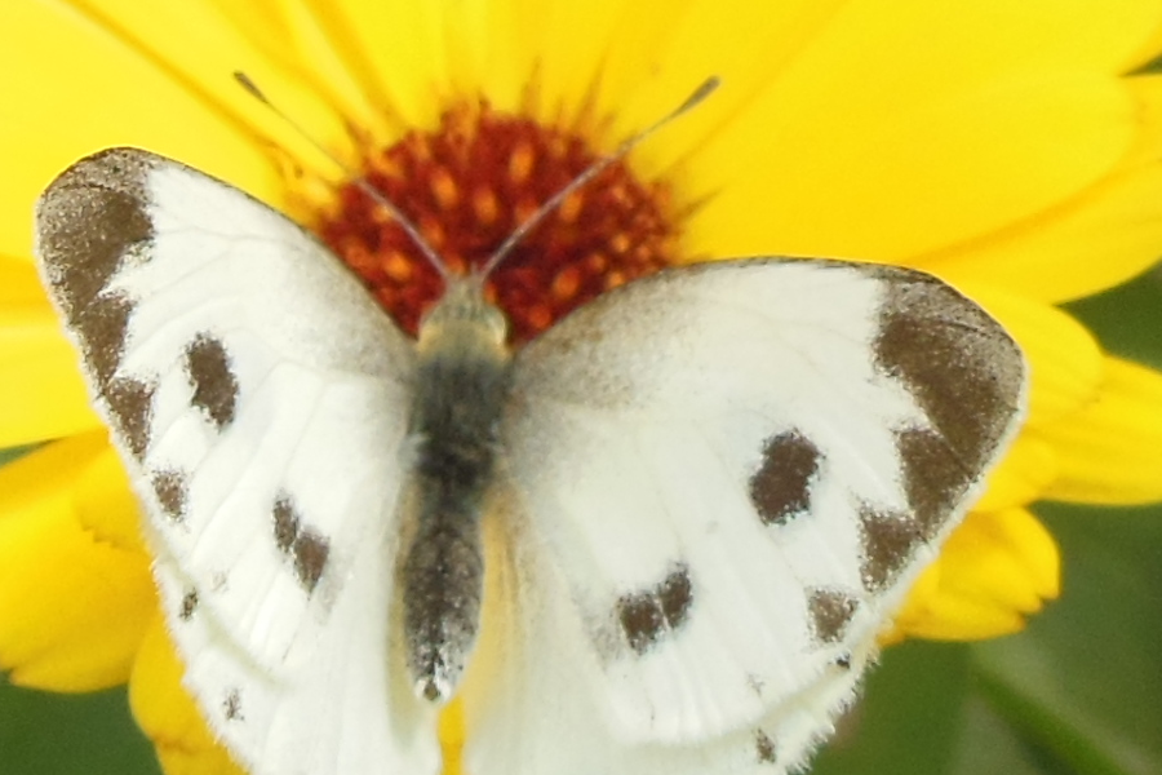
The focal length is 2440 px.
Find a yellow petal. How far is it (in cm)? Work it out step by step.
Location: (897, 160)
Endpoints: (687, 191), (1131, 124)
Span in the image = √((1131 - 687)² + (191 - 124)²) = 449 px
Physical span ≈ 2.2 cm
Distance = focal length × physical span / span in the image = 2440 × 2.2 / 449 = 12.0 cm
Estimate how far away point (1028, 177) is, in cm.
11.3
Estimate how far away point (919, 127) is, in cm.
11.7
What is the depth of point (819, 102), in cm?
12.4
